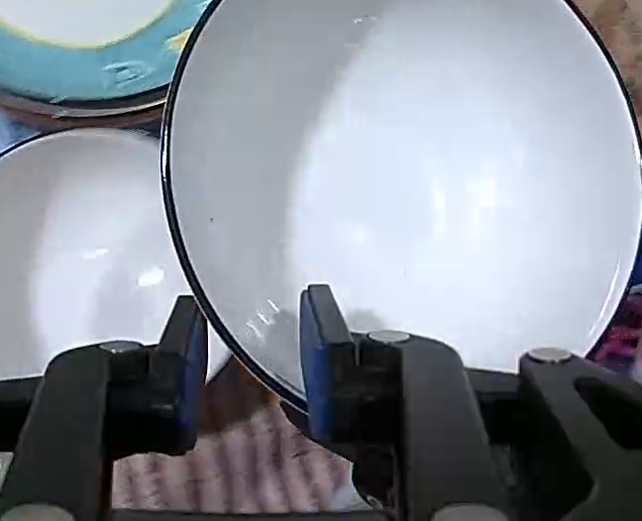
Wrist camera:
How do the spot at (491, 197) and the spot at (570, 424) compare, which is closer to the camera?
spot at (570, 424)
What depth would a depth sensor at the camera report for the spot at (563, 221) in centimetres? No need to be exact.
19
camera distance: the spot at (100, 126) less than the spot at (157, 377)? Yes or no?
No
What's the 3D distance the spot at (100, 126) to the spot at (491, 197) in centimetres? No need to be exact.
19
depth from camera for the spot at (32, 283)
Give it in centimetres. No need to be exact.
30
